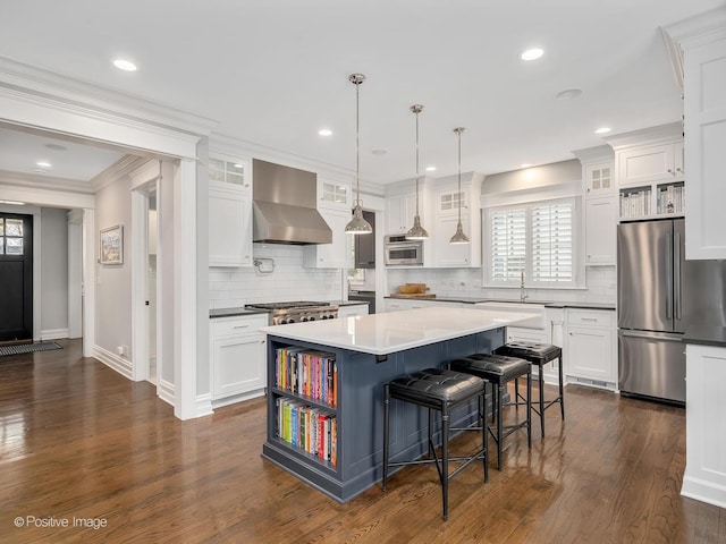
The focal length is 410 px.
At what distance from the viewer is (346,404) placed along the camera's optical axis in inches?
94.7

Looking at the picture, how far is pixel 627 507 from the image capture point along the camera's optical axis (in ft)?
7.36

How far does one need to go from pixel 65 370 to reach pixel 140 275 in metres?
1.79

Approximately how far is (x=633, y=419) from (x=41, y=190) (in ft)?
24.1

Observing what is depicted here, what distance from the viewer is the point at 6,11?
2.17 m

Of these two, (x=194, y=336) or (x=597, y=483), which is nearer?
(x=597, y=483)

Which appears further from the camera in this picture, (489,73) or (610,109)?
(610,109)

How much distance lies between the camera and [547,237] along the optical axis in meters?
5.30

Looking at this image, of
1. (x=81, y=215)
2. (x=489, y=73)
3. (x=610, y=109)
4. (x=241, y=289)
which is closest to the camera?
(x=489, y=73)

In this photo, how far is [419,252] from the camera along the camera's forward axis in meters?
6.18

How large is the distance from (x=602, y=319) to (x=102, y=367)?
20.2 ft

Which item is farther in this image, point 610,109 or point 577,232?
point 577,232

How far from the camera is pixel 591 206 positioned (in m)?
4.71

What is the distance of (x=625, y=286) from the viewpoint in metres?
4.16

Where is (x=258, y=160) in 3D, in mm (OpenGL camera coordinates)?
(-1165, 1240, -4598)

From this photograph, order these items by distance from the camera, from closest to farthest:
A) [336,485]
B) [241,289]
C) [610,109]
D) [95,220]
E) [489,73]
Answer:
[336,485] < [489,73] < [610,109] < [241,289] < [95,220]

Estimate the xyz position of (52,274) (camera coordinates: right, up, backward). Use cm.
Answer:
(-573, -5, -764)

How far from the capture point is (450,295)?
630cm

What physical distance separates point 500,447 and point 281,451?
1430mm

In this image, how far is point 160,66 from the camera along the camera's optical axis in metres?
2.75

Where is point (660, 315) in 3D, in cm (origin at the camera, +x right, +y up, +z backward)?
(283, -42, -394)

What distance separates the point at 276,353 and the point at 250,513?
100cm

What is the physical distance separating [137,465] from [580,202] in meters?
5.17
